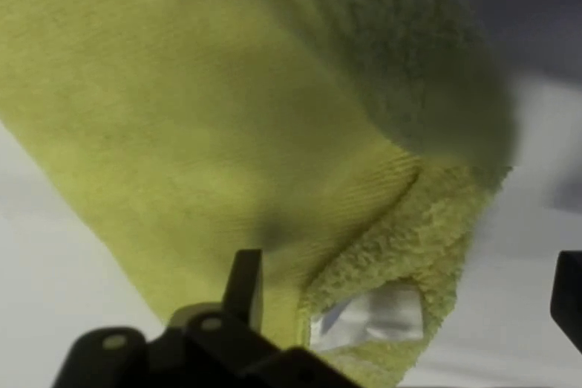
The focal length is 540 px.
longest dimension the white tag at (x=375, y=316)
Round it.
4 centimeters or so.
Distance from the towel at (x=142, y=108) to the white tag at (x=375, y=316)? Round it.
10 centimeters
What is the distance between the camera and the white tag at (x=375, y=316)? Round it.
Somewhere near 17 centimeters.
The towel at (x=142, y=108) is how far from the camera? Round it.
Its depth is about 16 centimeters.
